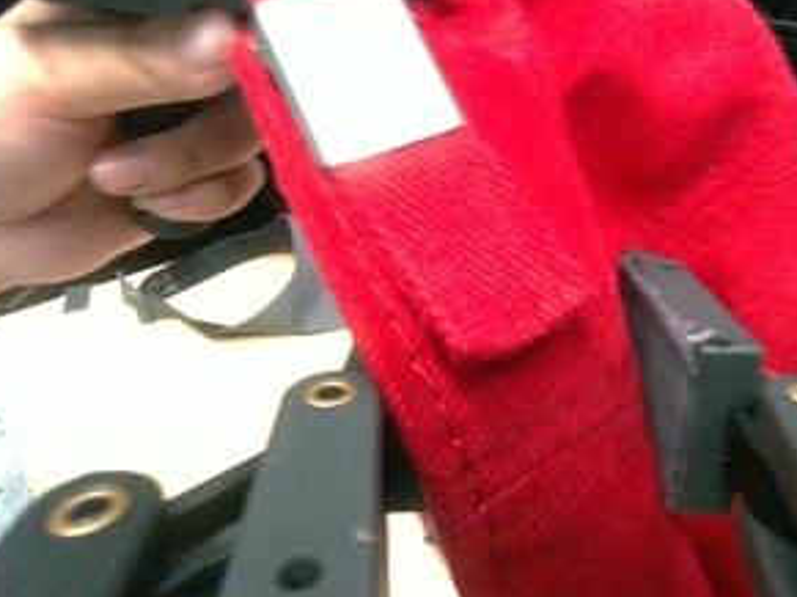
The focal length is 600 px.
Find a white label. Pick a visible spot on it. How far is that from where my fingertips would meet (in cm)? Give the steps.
Where the fingertips would meet: pixel (524, 306), depth ≈ 11.2 cm
White label: pixel (355, 72), depth ≈ 10.3 cm
Forward = object depth - fingertip depth = 10.3 - 11.2 = -0.9 cm
Right of the fingertips ≈ -3.0 cm
Down from the fingertips ≈ -4.1 cm
Straight-line distance = √(forward² + right² + down²) = √((-0.9)² + (-3.0)² + (-4.1)²) = 5.2 cm
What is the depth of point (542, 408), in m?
0.102
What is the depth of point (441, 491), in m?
0.086
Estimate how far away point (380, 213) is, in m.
0.095
